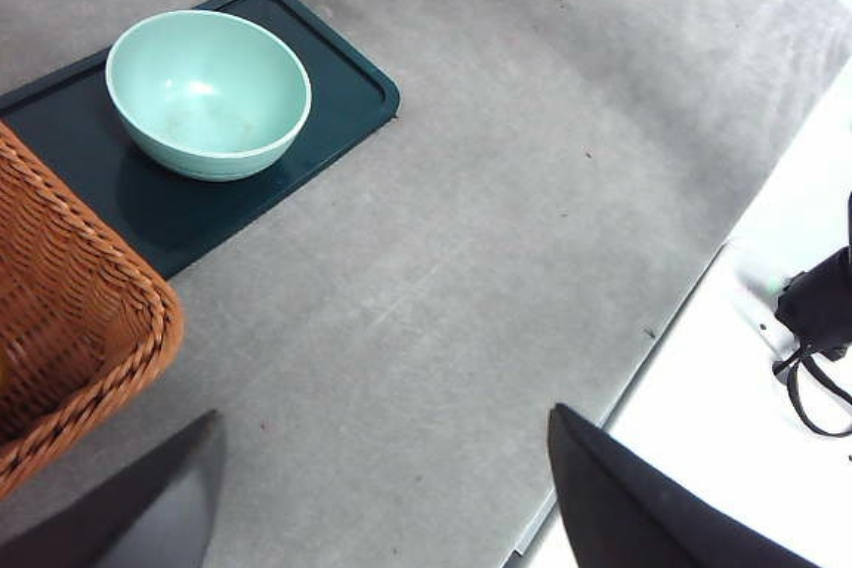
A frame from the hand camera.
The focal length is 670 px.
- Compared with the jaws, is the bowl @ (209, 93) on the left or the right?
- left
- Measure how far the bowl @ (209, 93) sits above or below the gripper's centerline in the wrist view.
- 1.9 cm up
- What distance along the pointing axis separates the jaws from the bowl @ (209, 93)?
- ~37.8 cm
